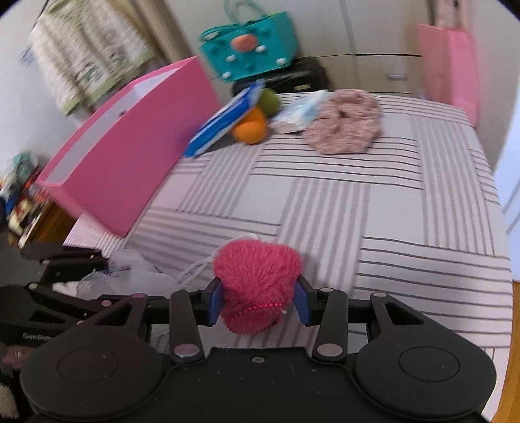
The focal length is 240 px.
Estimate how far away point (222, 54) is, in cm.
72.8
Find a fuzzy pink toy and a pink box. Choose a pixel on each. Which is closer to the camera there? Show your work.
Fuzzy pink toy: pixel (259, 273), depth ≈ 13.3 cm
Pink box: pixel (114, 162), depth ≈ 24.3 cm
Compare the depths: 13.3 < 24.3
Answer: fuzzy pink toy
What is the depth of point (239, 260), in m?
0.137
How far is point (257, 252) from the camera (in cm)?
13.9
